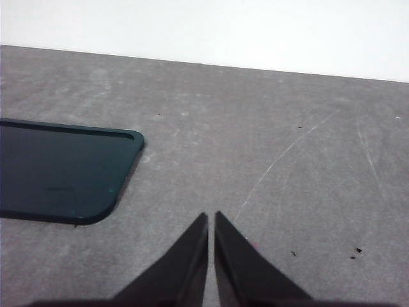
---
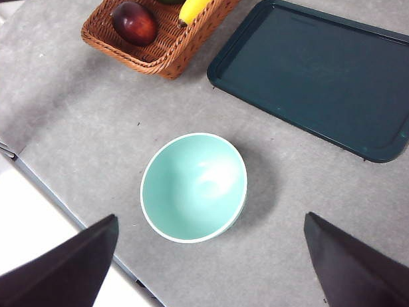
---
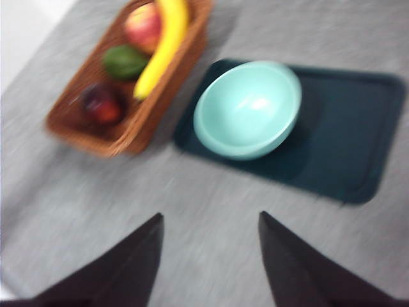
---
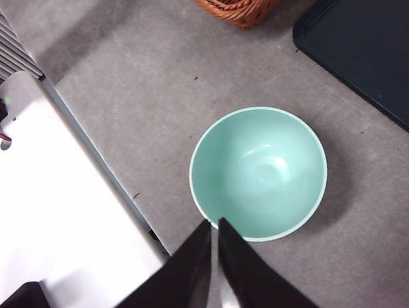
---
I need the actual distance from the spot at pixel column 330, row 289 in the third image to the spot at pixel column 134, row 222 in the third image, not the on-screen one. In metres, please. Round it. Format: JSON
{"answer_m": 0.35}
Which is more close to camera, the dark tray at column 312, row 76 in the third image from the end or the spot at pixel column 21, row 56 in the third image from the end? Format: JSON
{"answer": "dark tray at column 312, row 76 in the third image from the end"}
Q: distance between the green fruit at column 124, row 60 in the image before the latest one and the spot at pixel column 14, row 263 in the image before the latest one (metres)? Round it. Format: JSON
{"answer_m": 0.35}
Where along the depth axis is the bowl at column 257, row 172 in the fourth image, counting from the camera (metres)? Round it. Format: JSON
{"answer_m": 0.32}
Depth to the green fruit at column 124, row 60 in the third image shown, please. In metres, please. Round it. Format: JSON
{"answer_m": 0.46}
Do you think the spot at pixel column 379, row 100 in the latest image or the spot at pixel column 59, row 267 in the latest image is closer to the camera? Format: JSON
{"answer": "spot at pixel column 379, row 100 in the latest image"}
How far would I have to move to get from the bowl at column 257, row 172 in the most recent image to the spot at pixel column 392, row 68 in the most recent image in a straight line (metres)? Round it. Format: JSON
{"answer_m": 0.17}
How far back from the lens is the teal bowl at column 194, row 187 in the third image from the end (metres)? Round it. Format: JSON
{"answer_m": 0.37}
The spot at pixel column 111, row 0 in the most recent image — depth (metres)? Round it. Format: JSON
{"answer_m": 0.47}
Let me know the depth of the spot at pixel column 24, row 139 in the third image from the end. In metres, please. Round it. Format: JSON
{"answer_m": 0.51}
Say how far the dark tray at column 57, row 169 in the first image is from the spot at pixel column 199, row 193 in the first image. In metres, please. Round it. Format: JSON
{"answer_m": 0.16}
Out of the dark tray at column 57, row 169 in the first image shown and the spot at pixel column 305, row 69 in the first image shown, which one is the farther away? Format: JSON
{"answer": "spot at pixel column 305, row 69 in the first image shown"}
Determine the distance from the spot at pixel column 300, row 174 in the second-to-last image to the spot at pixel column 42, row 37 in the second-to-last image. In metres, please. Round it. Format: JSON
{"answer_m": 0.74}
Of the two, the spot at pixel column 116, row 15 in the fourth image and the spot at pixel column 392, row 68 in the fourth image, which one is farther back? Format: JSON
{"answer": "spot at pixel column 116, row 15 in the fourth image"}
